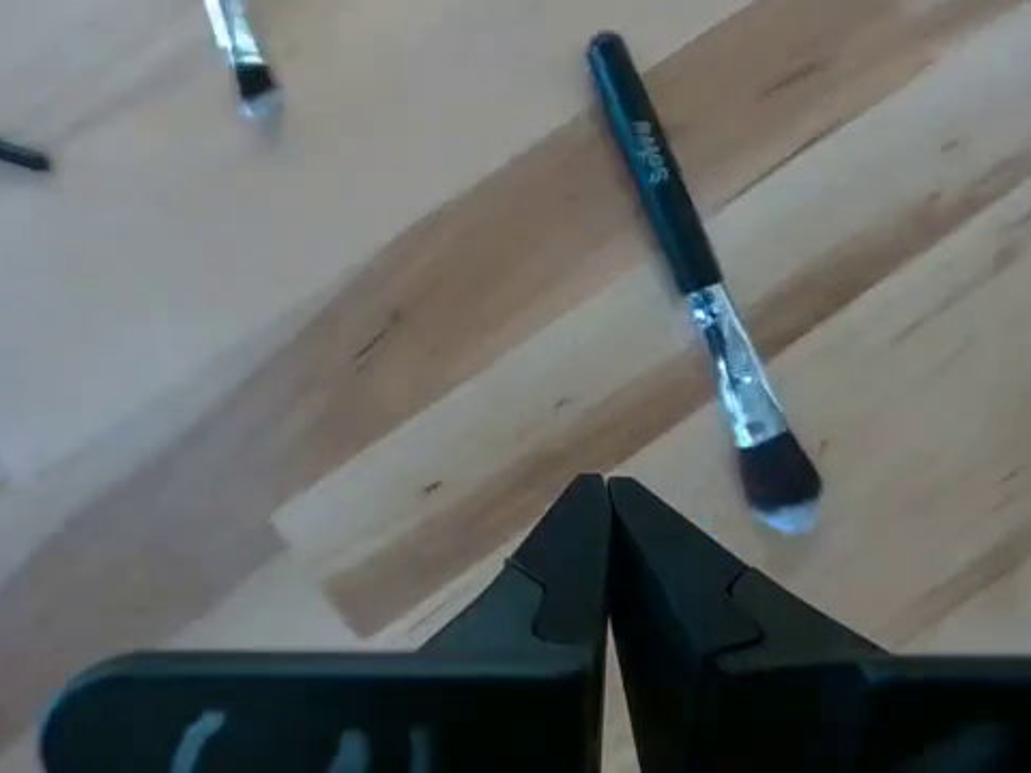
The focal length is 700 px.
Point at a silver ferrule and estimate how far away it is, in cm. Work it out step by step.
Location: (735, 370)
Endpoints: (701, 291), (765, 441)
Apparent span = √((765 - 701)² + (441 - 291)²) = 163 px
Real span ≈ 4.7 cm
Depth = focal length · real span / apparent span = 700 · 4.7 / 163 = 20.2 cm
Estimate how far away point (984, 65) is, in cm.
20.2
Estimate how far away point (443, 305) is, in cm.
18.6
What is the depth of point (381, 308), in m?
0.183
